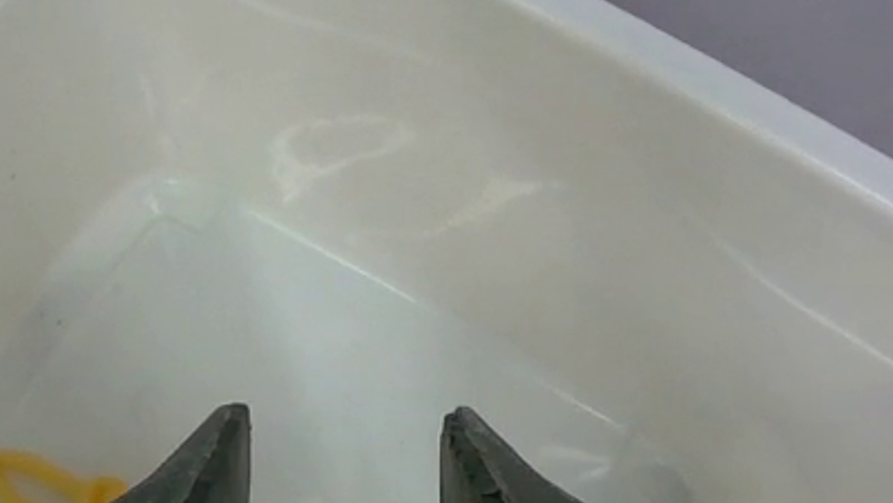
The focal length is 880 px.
The arm's lateral step to align the jaws with the white bin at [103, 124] is 8.8 centimetres left.
The white bin sits 32.0 centimetres from the camera.
